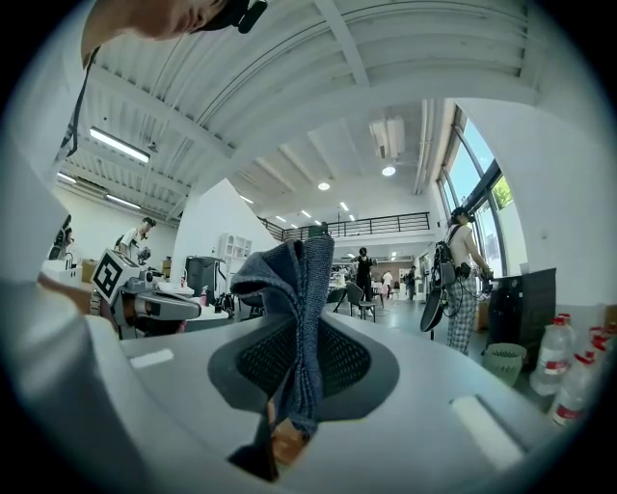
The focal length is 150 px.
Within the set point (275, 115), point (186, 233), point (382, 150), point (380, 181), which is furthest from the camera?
point (380, 181)

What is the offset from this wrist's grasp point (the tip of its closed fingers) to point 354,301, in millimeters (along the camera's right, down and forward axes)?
(833, 1024, 2395)

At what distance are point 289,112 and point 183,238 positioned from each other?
3056 mm

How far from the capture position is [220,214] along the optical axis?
3.800m

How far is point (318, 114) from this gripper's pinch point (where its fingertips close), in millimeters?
1737

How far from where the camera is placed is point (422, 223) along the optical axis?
5.270 metres

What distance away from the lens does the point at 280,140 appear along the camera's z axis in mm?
1502

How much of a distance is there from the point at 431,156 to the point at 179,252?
7.477m

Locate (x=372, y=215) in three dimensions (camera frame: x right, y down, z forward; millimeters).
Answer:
(3024, -1301, 6567)

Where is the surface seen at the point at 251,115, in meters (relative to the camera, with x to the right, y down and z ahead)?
(-0.699, -1.535, 1.348)

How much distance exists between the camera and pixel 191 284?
92.60 inches

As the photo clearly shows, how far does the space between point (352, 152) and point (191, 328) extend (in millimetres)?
7089

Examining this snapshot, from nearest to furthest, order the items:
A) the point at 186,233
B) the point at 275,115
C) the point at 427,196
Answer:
the point at 275,115 → the point at 186,233 → the point at 427,196

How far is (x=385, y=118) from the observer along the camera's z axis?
334.9cm

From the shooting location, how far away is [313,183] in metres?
8.323

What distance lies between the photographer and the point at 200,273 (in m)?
2.342

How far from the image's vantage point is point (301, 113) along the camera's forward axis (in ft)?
4.083

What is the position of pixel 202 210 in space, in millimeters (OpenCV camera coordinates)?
(-2695, -813, 3172)

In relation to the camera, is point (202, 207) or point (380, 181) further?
point (380, 181)

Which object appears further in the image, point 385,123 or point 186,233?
point 385,123

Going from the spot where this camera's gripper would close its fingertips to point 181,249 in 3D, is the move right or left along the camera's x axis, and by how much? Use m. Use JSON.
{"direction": "left", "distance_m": 2.654}

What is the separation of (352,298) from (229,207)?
4262mm

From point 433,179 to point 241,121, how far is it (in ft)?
20.724

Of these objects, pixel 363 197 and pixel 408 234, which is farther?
pixel 363 197

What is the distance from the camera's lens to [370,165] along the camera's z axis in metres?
5.964

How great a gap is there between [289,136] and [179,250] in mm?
2983

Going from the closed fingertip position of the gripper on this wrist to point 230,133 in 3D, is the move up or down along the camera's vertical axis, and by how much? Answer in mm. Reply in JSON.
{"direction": "up", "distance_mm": 1557}
